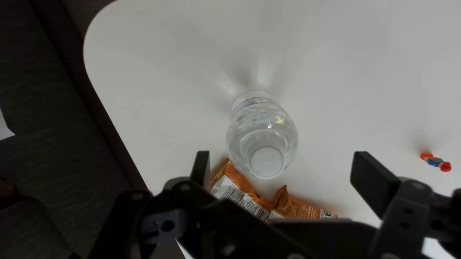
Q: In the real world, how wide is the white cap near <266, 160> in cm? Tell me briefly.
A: Best guess: 2.3 centimeters.
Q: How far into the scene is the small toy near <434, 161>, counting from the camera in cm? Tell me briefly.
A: 36.3 centimeters.
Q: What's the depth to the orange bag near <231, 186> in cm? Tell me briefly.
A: About 38.1 centimeters from the camera.
